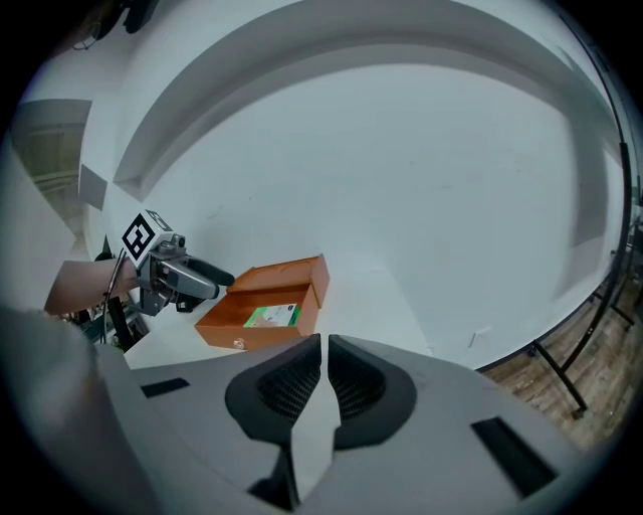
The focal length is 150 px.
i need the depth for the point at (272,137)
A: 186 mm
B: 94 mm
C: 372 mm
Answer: C
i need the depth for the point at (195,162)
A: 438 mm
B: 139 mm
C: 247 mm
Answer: A
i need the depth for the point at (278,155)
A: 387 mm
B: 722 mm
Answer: A
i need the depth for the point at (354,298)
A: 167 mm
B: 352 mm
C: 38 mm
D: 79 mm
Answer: B
